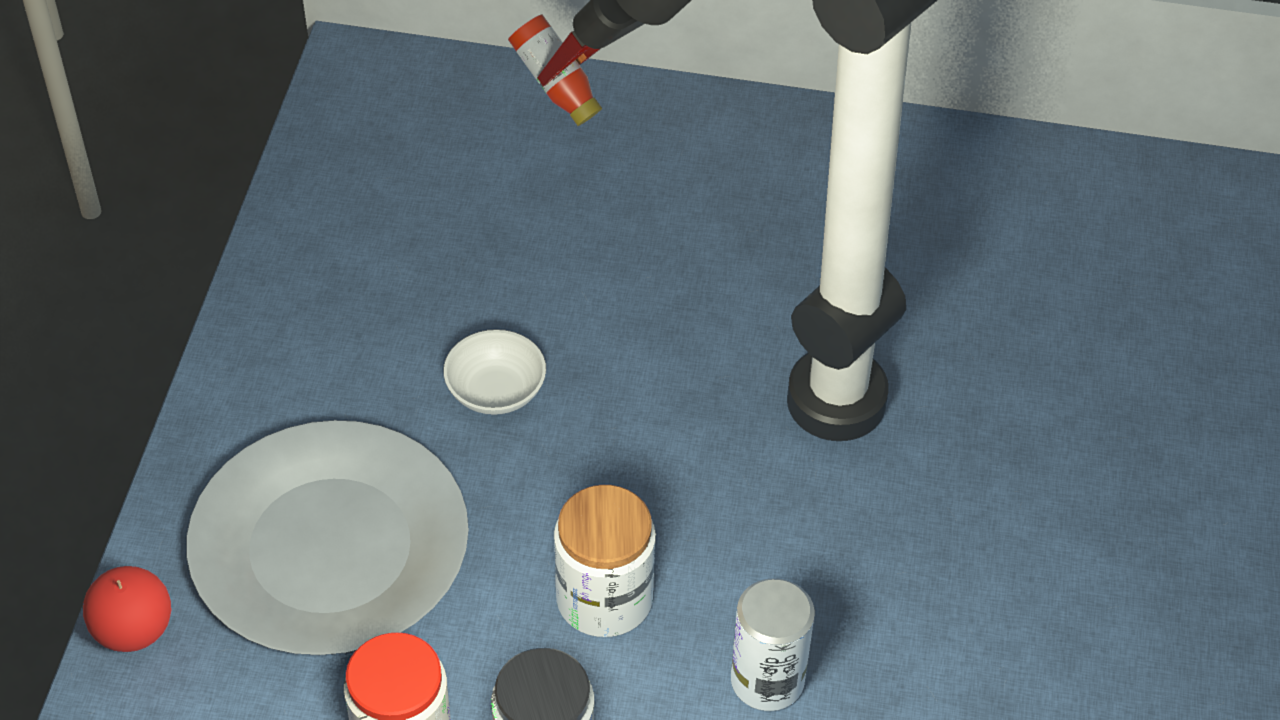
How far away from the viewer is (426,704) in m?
1.851

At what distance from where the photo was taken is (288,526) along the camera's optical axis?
2061 mm

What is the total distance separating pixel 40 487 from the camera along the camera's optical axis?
9.355 ft

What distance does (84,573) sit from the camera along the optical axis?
2.771 m

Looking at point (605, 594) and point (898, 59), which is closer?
point (898, 59)

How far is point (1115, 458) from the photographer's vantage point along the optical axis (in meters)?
2.129

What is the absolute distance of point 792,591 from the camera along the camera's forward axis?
188.6 centimetres

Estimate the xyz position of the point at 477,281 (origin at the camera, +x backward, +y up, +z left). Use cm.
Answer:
(-225.6, 8.0, 16.6)

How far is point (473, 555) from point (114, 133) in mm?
1441

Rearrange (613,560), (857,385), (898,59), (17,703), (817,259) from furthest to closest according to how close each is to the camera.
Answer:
(17,703) > (817,259) > (857,385) > (613,560) > (898,59)

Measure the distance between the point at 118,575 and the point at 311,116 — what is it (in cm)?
64.8

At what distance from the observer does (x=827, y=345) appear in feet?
6.684

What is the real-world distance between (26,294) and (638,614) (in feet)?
4.595

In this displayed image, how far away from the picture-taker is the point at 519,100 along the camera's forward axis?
7.931 feet

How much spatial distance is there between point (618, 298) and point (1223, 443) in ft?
2.018

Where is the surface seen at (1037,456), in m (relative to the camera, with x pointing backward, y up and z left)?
(-2.129, -0.093, -0.384)

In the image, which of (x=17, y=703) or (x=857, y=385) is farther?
(x=17, y=703)
